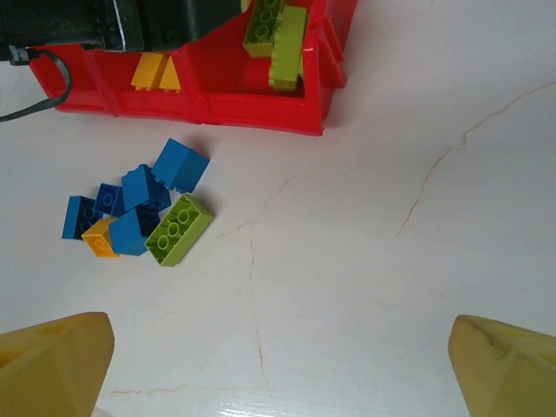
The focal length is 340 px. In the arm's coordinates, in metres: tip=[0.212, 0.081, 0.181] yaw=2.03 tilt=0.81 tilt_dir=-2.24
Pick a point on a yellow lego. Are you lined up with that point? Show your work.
Yellow lego: at (97, 236)
Where the gripper would land if lowered vertically: (378, 309)
Gap right in the picture ≈ -0.272 m
Gap up in the picture ≈ 0.068 m
Picture right, in the arm's axes = (cos(yaw), sin(yaw)) = (cos(2.03), sin(2.03)) = (-0.443, 0.896)
Picture up, in the arm's axes = (-sin(yaw), cos(yaw)) = (-0.896, -0.443)
Move = gap right × picture right + gap up × picture up = -0.272 × (-0.443, 0.896) + 0.068 × (-0.896, -0.443) = (0.060, -0.274) m
Goal = tip + move = (0.212, 0.081) + (0.060, -0.274) = (0.272, -0.193) m
Distance to move = √(0.060² + (-0.274)²) = 0.280 m
Lined up (within 0.02 m)? 0.280 ≥ 0.02, so no
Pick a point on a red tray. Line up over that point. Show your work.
Red tray: at (217, 89)
Where the gripper would land if lowered vertically: (378, 309)
Gap right in the picture ≈ -0.124 m
Gap up in the picture ≈ 0.192 m
Picture right, in the arm's axes = (cos(yaw), sin(yaw)) = (cos(2.03), sin(2.03)) = (-0.443, 0.896)
Picture up, in the arm's axes = (-sin(yaw), cos(yaw)) = (-0.896, -0.443)
Move = gap right × picture right + gap up × picture up = -0.124 × (-0.443, 0.896) + 0.192 × (-0.896, -0.443) = (-0.117, -0.196) m
Goal = tip + move = (0.212, 0.081) + (-0.117, -0.196) = (0.095, -0.115) m
Distance to move = √((-0.117)² + (-0.196)²) = 0.228 m
Lined up to begin with (within 0.02 m)? 0.228 ≥ 0.02, so no
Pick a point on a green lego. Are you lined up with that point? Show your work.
Green lego: at (188, 219)
Where the gripper would land if lowered vertically: (378, 309)
Gap right in the picture ≈ -0.160 m
Gap up in the picture ≈ 0.077 m
Picture right, in the arm's axes = (cos(yaw), sin(yaw)) = (cos(2.03), sin(2.03)) = (-0.443, 0.896)
Picture up, in the arm's axes = (-sin(yaw), cos(yaw)) = (-0.896, -0.443)
Move = gap right × picture right + gap up × picture up = -0.160 × (-0.443, 0.896) + 0.077 × (-0.896, -0.443) = (0.002, -0.177) m
Goal = tip + move = (0.212, 0.081) + (0.002, -0.177) = (0.214, -0.096) m
Distance to move = √(0.002² + (-0.177)²) = 0.177 m
Lined up (within 0.02 m)? 0.177 ≥ 0.02, so no
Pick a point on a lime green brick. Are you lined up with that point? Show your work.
Lime green brick: at (292, 19)
Where the gripper would land if lowered vertically: (378, 309)
Gap right in the picture ≈ -0.048 m
Gap up in the picture ≈ 0.235 m
Picture right, in the arm's axes = (cos(yaw), sin(yaw)) = (cos(2.03), sin(2.03)) = (-0.443, 0.896)
Picture up, in the arm's axes = (-sin(yaw), cos(yaw)) = (-0.896, -0.443)
Move = gap right × picture right + gap up × picture up = -0.048 × (-0.443, 0.896) + 0.235 × (-0.896, -0.443) = (-0.189, -0.147) m
Goal = tip + move = (0.212, 0.081) + (-0.189, -0.147) = (0.023, -0.066) m
Distance to move = √((-0.189)² + (-0.147)²) = 0.239 m
Lined up (within 0.02 m)? 0.239 ≥ 0.02, so no
